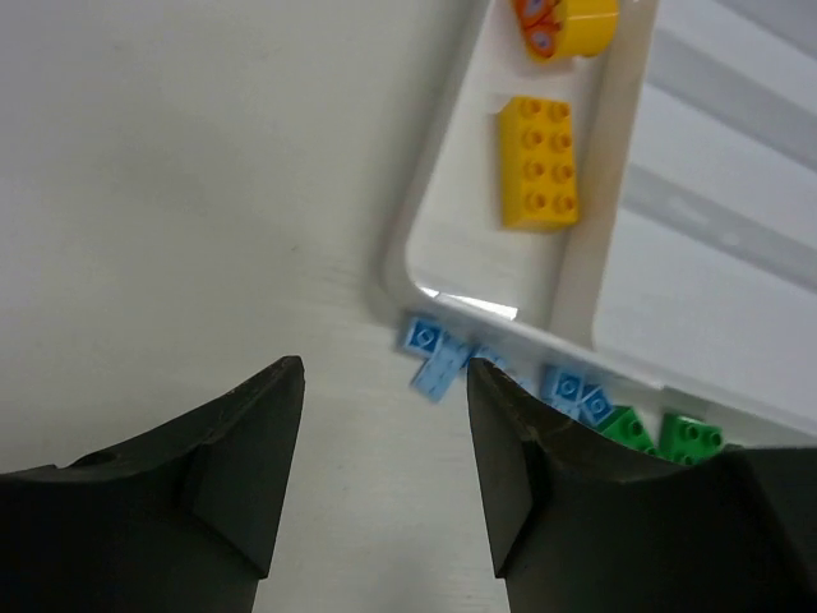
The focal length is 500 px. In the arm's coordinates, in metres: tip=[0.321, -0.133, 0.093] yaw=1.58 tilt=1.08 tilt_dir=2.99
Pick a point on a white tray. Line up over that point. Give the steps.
White tray: pixel (466, 271)
Where the gripper would land: (346, 378)
Gap right in the image ≈ 0.059 m
Gap up in the image ≈ 0.053 m
Image right, in the arm's axes = (cos(yaw), sin(yaw)) = (cos(1.58), sin(1.58)) = (-0.009, 1.000)
Image up, in the arm's axes = (-sin(yaw), cos(yaw)) = (-1.000, -0.009)
Move = gap right × image right + gap up × image up = 0.059 × (-0.009, 1.000) + 0.053 × (-1.000, -0.009) = (-0.054, 0.059) m
Target = tip + move = (0.321, -0.133) + (-0.054, 0.059) = (0.267, -0.074) m
Length of the move = √((-0.054)² + 0.059²) = 0.080 m
Already lined up (within 0.02 m)? 0.080 ≥ 0.02, so no
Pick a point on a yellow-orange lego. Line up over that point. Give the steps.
Yellow-orange lego: pixel (540, 201)
Where the gripper would land: (346, 378)
Gap right in the image ≈ 0.091 m
Gap up in the image ≈ 0.086 m
Image right, in the arm's axes = (cos(yaw), sin(yaw)) = (cos(1.58), sin(1.58)) = (-0.009, 1.000)
Image up, in the arm's axes = (-sin(yaw), cos(yaw)) = (-1.000, -0.009)
Move = gap right × image right + gap up × image up = 0.091 × (-0.009, 1.000) + 0.086 × (-1.000, -0.009) = (-0.087, 0.090) m
Target = tip + move = (0.321, -0.133) + (-0.087, 0.090) = (0.234, -0.043) m
Length of the move = √((-0.087)² + 0.090²) = 0.125 m
Already lined up (within 0.02 m)? 0.125 ≥ 0.02, so no
